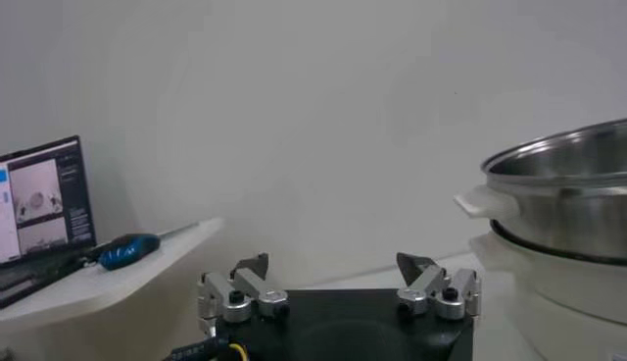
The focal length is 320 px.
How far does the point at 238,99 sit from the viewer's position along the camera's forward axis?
0.699 m

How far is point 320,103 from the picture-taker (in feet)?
2.211

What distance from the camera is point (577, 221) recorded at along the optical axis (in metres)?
0.263

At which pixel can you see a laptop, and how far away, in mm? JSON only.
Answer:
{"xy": [37, 211], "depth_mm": 721}

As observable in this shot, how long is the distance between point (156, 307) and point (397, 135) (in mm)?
713

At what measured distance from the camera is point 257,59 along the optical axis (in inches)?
26.84

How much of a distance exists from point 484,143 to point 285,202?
0.427m

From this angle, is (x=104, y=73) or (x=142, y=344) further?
(x=142, y=344)

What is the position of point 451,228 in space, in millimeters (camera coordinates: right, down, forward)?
(281, 93, 670)

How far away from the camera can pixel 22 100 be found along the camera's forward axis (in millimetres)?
783

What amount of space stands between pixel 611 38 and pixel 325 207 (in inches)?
23.98

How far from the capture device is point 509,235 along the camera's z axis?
0.345 metres

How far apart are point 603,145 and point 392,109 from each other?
340mm

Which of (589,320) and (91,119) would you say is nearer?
(589,320)

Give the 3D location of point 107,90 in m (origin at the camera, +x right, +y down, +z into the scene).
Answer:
(-0.488, -0.216, 0.743)

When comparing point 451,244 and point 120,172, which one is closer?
point 451,244

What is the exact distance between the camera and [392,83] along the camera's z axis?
647 millimetres

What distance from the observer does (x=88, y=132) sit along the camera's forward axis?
30.11 inches
